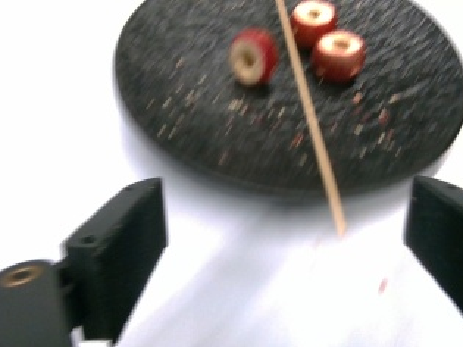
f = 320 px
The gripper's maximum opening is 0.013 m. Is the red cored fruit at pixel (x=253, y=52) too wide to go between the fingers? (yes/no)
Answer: yes
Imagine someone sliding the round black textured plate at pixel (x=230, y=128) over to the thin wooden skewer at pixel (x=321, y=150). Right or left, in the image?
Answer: right
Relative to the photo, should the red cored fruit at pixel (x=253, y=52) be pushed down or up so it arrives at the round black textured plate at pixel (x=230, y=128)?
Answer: down
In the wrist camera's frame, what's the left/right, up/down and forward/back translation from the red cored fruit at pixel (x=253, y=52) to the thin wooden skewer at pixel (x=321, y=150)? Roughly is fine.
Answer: right by 0.04 m; down by 0.06 m; back by 0.01 m
